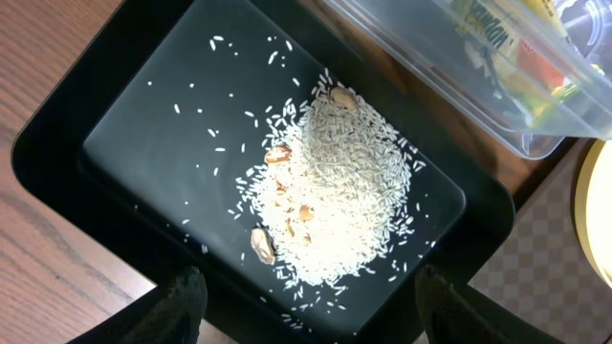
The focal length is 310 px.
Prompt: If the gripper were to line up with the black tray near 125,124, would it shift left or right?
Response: left

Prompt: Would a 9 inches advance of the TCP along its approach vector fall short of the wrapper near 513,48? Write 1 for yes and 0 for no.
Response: 0

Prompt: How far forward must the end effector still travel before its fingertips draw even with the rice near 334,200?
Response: 12.4 centimetres

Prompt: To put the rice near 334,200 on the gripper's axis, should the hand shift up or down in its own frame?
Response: down

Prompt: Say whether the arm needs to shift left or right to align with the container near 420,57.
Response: right

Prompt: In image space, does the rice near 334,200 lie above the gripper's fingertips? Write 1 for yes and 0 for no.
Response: 1

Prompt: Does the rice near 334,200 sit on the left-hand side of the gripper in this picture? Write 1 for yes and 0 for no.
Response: 0

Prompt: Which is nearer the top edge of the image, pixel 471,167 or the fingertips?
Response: pixel 471,167

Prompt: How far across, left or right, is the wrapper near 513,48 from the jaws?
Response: right by 10.8 centimetres

